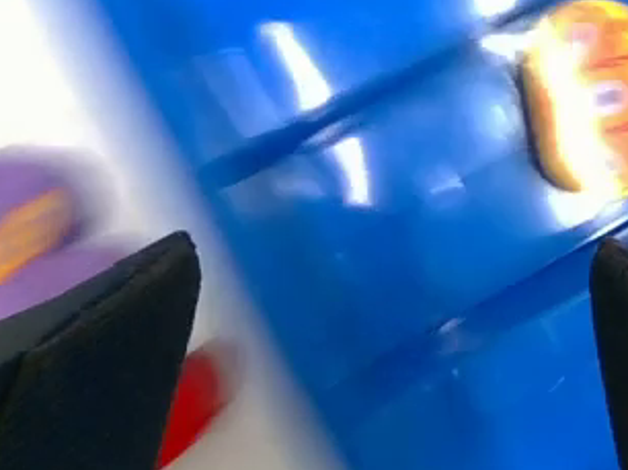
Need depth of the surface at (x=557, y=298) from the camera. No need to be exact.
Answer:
24 centimeters.
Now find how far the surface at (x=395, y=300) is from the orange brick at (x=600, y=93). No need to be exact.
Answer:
10 centimeters.
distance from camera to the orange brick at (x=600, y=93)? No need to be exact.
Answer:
25 centimeters.
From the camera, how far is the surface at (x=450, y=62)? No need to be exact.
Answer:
28 centimeters.
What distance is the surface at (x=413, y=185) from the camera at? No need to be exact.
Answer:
29 centimeters.
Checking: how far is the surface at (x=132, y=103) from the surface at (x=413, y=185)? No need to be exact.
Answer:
11 centimeters.
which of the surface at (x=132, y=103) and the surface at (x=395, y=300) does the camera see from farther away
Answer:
The surface at (x=395, y=300).
